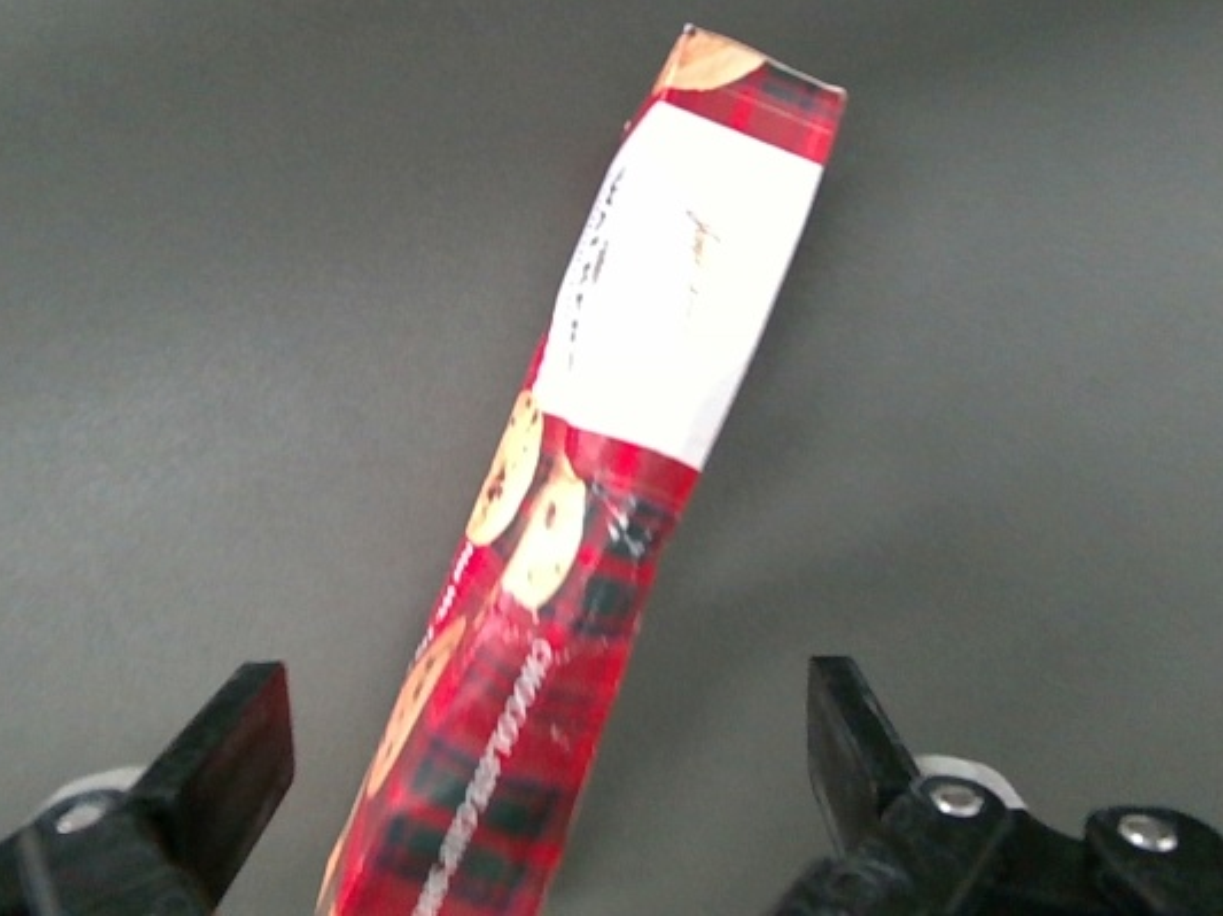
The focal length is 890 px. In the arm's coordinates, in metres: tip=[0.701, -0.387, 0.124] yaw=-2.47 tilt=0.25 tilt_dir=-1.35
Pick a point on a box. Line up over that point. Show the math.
Box: at (602, 503)
Going straight down, the gripper lands at: (535, 621)
Gap right in the picture: about 0.015 m
Gap up in the picture: about 0.025 m
Picture right, in the arm's axes = (cos(yaw), sin(yaw)) = (cos(-2.47), sin(-2.47)) = (-0.783, -0.622)
Picture up, in the arm's axes = (-sin(yaw), cos(yaw)) = (0.622, -0.783)
Move = gap right * picture right + gap up * picture up = 0.015 * (-0.783, -0.622) + 0.025 * (0.622, -0.783) = (0.004, -0.029) m
New position = tip + move = (0.701, -0.387) + (0.004, -0.029) = (0.705, -0.416) m
Distance to move = sqrt(0.004^2 + (-0.029)^2) = 0.029 m
Already lined up (within 0.02 m)? 0.029 >= 0.02, so no
